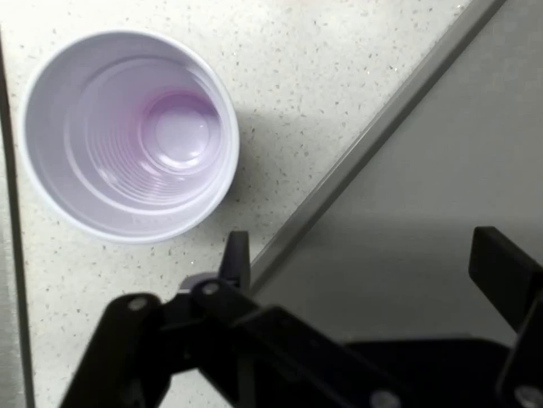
Where along the depth axis is the spot at pixel (x=18, y=366), counting from the camera?
0.323 m
Please give distance of the spot at pixel (x=273, y=238) from the spot at pixel (x=18, y=366).
0.221 m
I want to know how far the spot at pixel (x=292, y=157) is from the camera.
0.298 m
The spot at pixel (x=14, y=365) closer than 0.5 m to the lens?
Yes
Compute the norm of the vector from the spot at pixel (x=14, y=365) to the spot at pixel (x=146, y=149).
0.197 m
